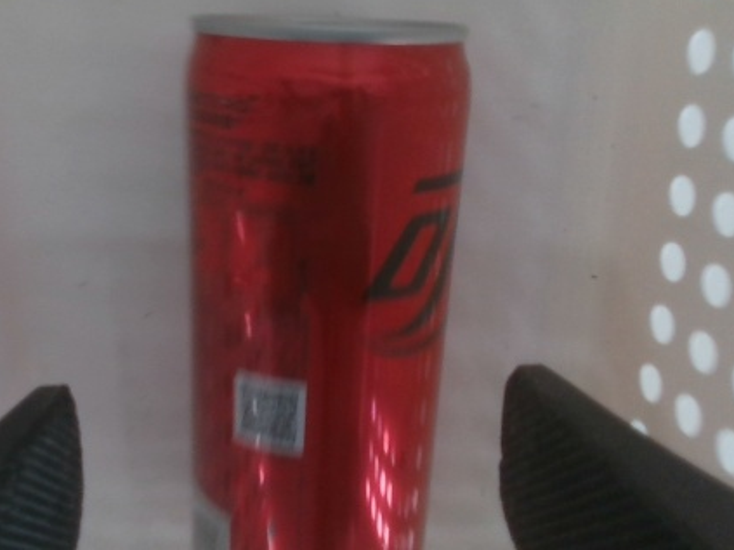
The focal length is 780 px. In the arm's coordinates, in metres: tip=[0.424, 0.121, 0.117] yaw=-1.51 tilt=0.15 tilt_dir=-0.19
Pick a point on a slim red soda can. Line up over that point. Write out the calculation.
Slim red soda can: pixel (323, 273)
Spot straight below the gripper: (285, 347)
Error right in the picture: about 0.008 m
Error up in the picture: about 0.016 m
Picture right, in the arm's axes = (cos(yaw), sin(yaw)) = (cos(-1.51), sin(-1.51)) = (0.061, -0.998)
Picture up, in the arm's axes = (-sin(yaw), cos(yaw)) = (0.998, 0.061)
Move = error right * picture right + error up * picture up = 0.008 * (0.061, -0.998) + 0.016 * (0.998, 0.061) = (0.016, -0.007) m
Target = tip + move = (0.424, 0.121) + (0.016, -0.007) = (0.440, 0.114) m
Distance to move = sqrt(0.016^2 + (-0.007)^2) = 0.017 m
Lined up before moving (within 0.02 m)? 0.017 < 0.02, so yes
